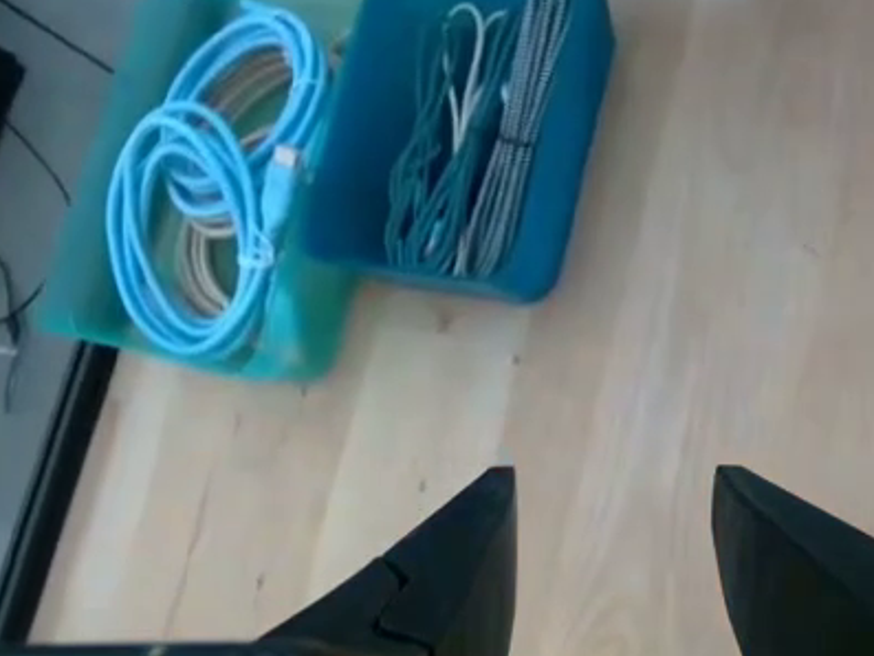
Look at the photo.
<question>How much further along its pointing direction must the tool tip go to reach the level of the blue bin at column 351, row 172?</question>
<answer>30.5 centimeters</answer>
<question>How far away from the viewer does the pale teal bin at column 315, row 304 sit?</question>
<answer>39.6 centimeters</answer>
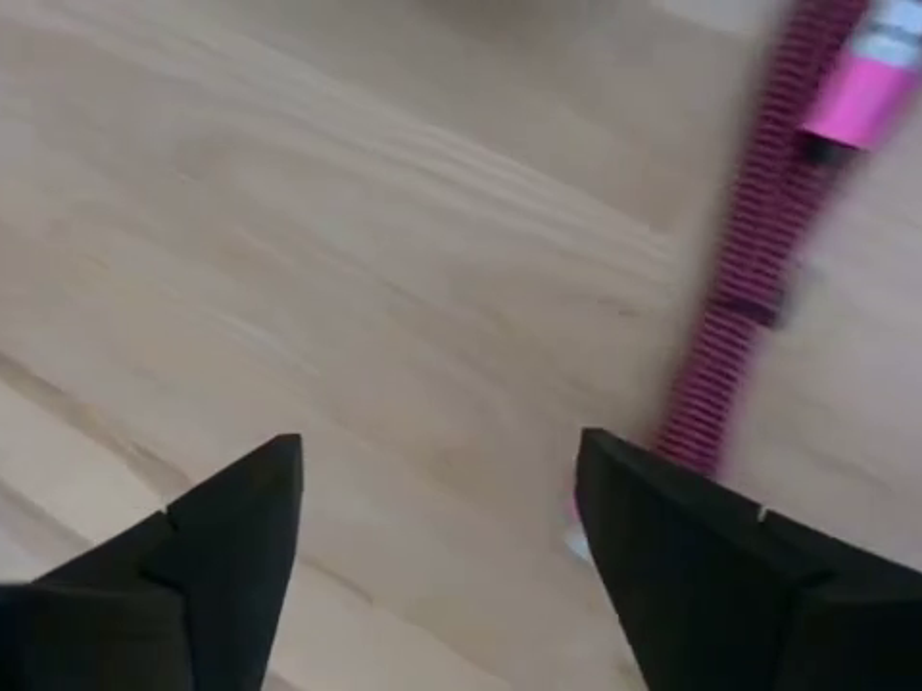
<question>How much further along its pointing direction must the tool tip go to reach the level of the pink plug?</question>
<answer>5.1 centimeters</answer>
